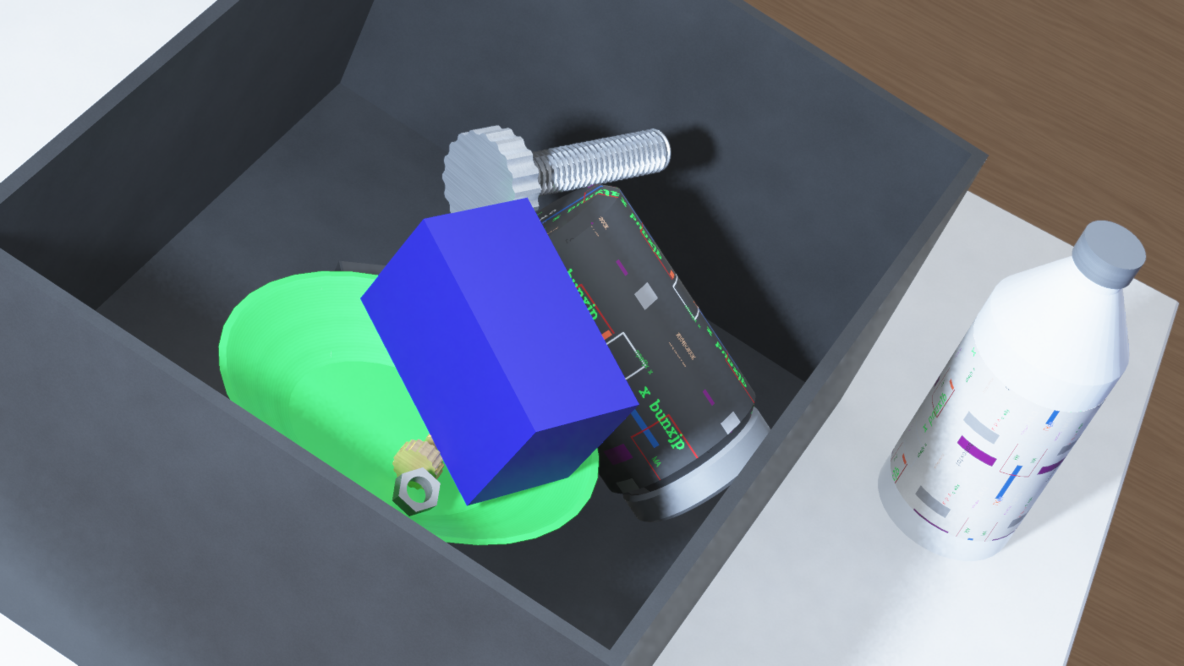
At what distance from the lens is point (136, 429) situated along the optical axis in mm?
1235

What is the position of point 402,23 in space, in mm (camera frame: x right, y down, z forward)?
(-92, -150, 1588)

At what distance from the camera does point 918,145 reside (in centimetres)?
149.4

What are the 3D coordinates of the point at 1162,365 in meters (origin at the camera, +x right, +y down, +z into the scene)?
(0.536, 0.031, 3.074)

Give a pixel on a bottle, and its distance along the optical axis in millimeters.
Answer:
(1014, 399), 1480 millimeters

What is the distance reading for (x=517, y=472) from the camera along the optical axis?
4.239 feet

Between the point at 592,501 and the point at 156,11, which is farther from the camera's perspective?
the point at 156,11

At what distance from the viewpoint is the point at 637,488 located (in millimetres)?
1431

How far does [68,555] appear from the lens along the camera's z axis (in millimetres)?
1289

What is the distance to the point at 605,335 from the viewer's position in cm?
140.5

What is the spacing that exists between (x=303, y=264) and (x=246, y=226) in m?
0.033

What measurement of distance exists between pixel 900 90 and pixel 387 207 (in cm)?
171.0

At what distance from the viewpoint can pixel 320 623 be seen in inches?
49.04

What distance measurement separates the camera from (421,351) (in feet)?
4.276

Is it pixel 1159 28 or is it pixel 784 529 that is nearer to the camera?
pixel 784 529

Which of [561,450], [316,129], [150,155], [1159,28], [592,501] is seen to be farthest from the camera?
[1159,28]

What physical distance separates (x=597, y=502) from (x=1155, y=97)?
2003mm

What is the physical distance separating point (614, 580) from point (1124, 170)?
1905mm

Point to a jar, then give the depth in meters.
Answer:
[657, 359], 1.411 meters
